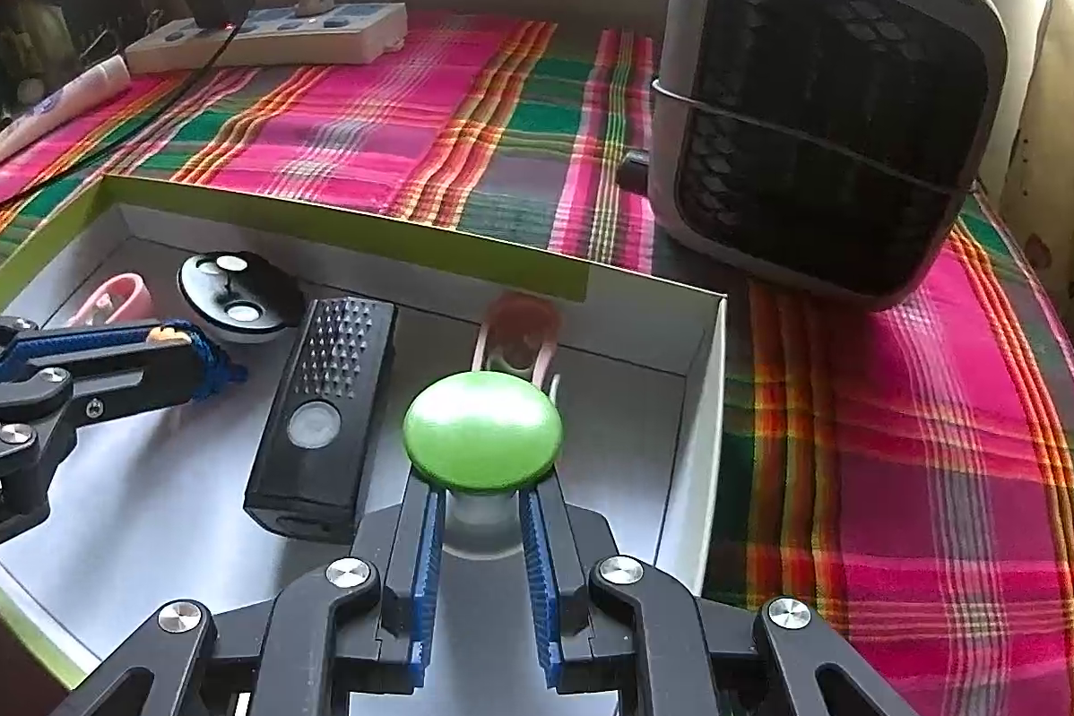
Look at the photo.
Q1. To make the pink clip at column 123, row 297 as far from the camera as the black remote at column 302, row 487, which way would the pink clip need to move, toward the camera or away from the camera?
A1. toward the camera

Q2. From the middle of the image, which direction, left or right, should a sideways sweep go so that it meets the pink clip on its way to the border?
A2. left

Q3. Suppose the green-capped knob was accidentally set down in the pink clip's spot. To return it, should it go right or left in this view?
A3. right

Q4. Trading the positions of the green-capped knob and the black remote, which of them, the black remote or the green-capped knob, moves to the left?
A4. the green-capped knob

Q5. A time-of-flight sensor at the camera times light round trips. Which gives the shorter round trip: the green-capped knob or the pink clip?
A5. the green-capped knob

